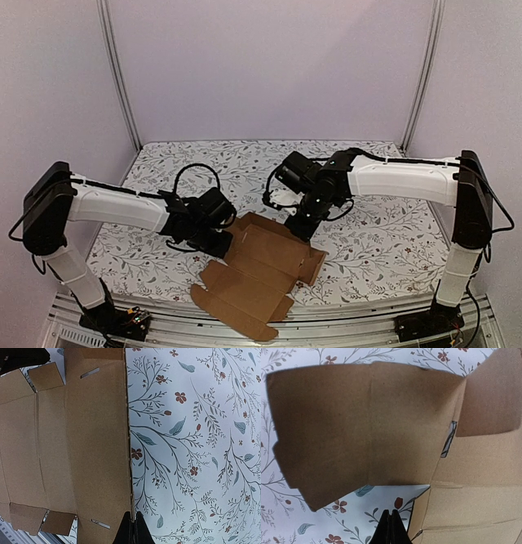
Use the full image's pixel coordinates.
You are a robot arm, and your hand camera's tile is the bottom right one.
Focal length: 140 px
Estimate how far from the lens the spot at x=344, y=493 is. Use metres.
0.109 m
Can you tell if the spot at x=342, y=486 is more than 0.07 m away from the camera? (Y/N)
Y
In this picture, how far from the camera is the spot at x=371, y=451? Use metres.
0.096 m
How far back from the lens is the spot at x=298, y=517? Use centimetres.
11.3 cm
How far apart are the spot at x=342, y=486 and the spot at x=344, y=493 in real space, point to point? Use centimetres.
1.0 cm
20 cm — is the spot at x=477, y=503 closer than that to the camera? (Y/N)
Y
